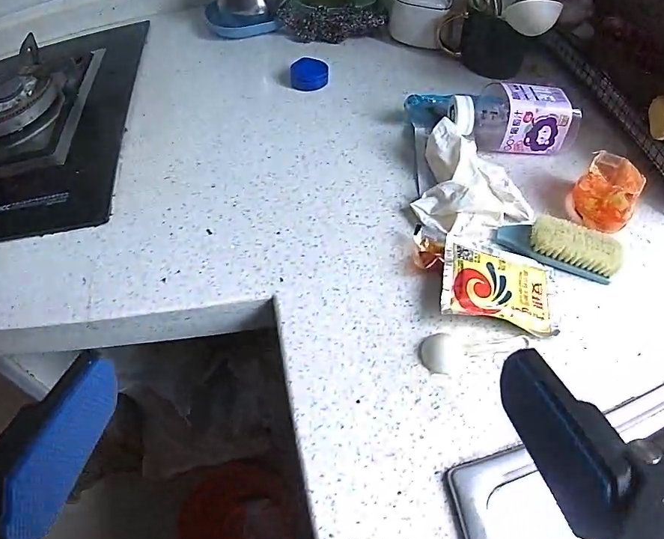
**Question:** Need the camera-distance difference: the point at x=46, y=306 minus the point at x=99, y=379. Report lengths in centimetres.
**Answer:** About 21.5 centimeters.

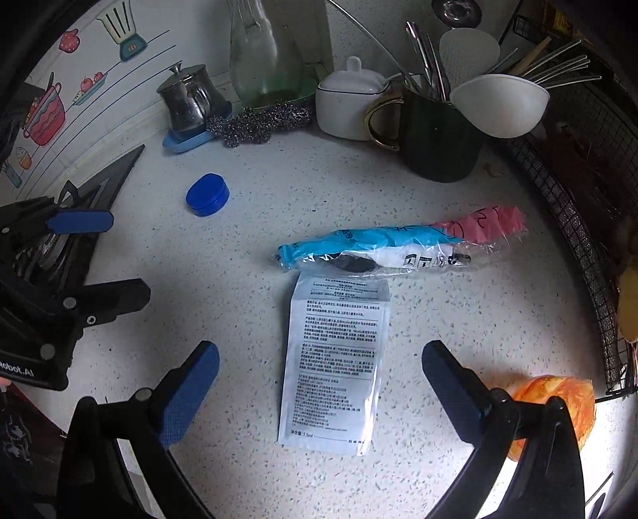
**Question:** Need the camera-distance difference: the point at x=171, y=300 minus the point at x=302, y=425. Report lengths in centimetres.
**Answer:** About 5.0 centimeters.

